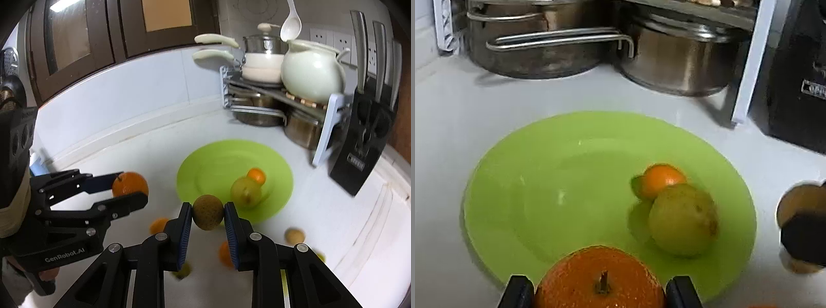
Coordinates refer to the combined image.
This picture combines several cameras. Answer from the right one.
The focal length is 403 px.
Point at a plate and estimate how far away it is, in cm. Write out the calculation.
Pixel: (538, 190)
Edge pixels: (464, 191), (756, 214)
Size in pixels = √((756 − 464)² + (214 − 191)²) = 293 px
Actual size ≈ 22.4 cm
Distance = focal length × actual size / size in pixels = 403 × 22.4 / 293 = 30.8 cm
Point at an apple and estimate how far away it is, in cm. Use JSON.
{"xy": [683, 220], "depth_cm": 25.0}
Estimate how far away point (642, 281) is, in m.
0.112
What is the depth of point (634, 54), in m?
0.454
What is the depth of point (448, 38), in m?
0.492
